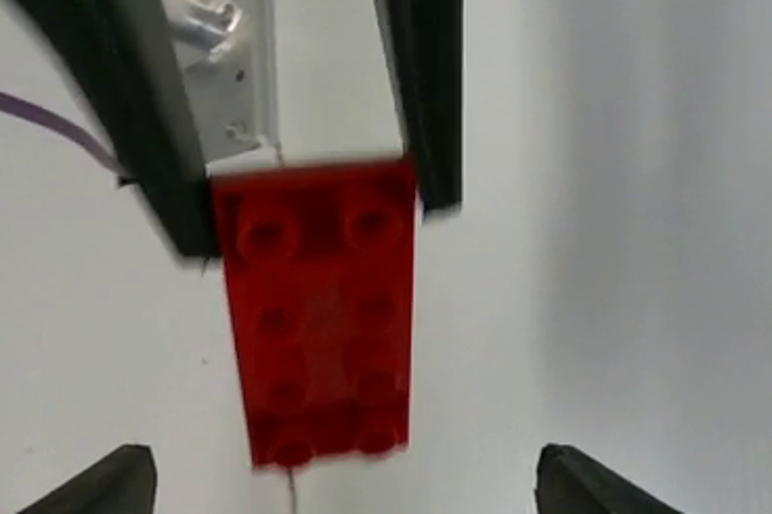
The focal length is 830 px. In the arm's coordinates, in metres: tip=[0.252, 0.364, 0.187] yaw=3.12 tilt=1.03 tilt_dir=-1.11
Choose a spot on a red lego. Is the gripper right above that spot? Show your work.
Red lego: pixel (317, 240)
Going straight down, the gripper lands at: (380, 459)
Offset right in the picture ≈ 0.008 m, ignoring height (the point only appears left of the landing spot because of the viewpoint)
Offset up in the picture ≈ 0.037 m
Picture right, in the arm's axes = (cos(yaw), sin(yaw)) = (cos(3.12), sin(3.12)) = (-1.000, 0.022)
Picture up, in the arm's axes = (-sin(yaw), cos(yaw)) = (-0.022, -1.000)
Move = offset right * picture right + offset up * picture up = 0.008 * (-1.000, 0.022) + 0.037 * (-0.022, -1.000) = (-0.009, -0.037) m
New position = tip + move = (0.252, 0.364) + (-0.009, -0.037) = (0.243, 0.327) m
Distance to move = sqrt((-0.009)^2 + (-0.037)^2) = 0.038 m
Lined up (within 0.02 m)? 0.038 >= 0.02, so no
